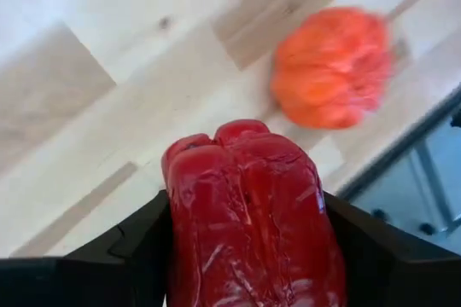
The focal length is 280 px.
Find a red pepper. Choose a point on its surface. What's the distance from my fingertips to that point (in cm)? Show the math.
Where the fingertips would meet: pixel (241, 204), depth ≈ 11.0 cm
Red pepper: pixel (258, 257), depth ≈ 7.0 cm
Forward = object depth - fingertip depth = 7.0 - 11.0 = -4.0 cm
Right of the fingertips ≈ 0.1 cm
Down from the fingertips ≈ 0.6 cm
Total distance = sqrt(forward^2 + right^2 + down^2) = sqrt((-4.0)^2 + 0.1^2 + 0.6^2) = 4.0 cm
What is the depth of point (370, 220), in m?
0.078
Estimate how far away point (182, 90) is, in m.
0.191
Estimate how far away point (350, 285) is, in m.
0.078
